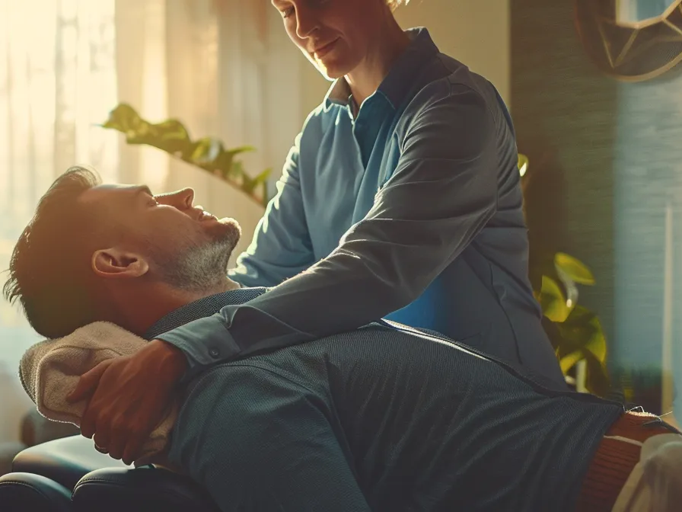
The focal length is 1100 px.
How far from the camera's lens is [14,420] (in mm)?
3681

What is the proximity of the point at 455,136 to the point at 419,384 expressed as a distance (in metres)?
0.41

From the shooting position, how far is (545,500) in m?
1.21

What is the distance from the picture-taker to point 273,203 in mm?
2006

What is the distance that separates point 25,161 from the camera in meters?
3.71

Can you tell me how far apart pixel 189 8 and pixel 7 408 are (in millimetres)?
1626

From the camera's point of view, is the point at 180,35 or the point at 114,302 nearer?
the point at 114,302

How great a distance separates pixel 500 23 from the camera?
11.5 ft

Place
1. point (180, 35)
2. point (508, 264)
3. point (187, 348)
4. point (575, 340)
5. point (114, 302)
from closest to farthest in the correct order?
1. point (187, 348)
2. point (114, 302)
3. point (508, 264)
4. point (575, 340)
5. point (180, 35)

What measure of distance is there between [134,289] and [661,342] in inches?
82.0

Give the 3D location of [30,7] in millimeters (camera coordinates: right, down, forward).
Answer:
(-1078, -869, 3726)

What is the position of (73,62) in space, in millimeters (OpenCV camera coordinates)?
(-946, -689, 3808)

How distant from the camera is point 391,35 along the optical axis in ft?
5.93

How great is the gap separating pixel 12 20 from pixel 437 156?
103 inches

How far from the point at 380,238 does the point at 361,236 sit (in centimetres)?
2

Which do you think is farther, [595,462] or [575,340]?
[575,340]

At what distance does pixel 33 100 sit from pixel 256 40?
0.96 m

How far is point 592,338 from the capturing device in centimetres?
307

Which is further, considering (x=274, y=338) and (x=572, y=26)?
(x=572, y=26)

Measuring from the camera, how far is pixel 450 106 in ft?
5.12

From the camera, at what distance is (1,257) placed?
3.65 metres

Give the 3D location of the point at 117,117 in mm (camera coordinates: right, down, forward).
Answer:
(-713, -443, 3453)

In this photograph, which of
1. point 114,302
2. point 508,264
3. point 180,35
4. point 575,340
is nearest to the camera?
point 114,302
